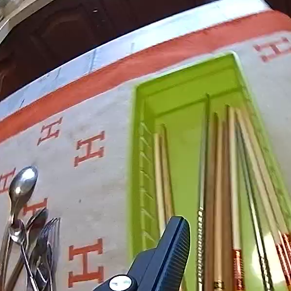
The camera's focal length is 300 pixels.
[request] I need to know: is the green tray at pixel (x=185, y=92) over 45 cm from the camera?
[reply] No.
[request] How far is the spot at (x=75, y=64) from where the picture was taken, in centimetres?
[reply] 59.2 cm.
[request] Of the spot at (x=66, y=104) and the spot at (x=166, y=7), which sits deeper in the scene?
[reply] The spot at (x=166, y=7).
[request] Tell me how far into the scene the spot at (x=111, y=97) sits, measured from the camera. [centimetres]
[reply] 43.1 cm.
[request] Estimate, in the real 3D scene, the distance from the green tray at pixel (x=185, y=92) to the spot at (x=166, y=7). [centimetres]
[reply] 79.0 cm.
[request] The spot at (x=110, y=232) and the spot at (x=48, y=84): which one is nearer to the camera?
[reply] The spot at (x=110, y=232).
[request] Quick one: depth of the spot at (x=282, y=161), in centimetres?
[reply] 23.9 cm.
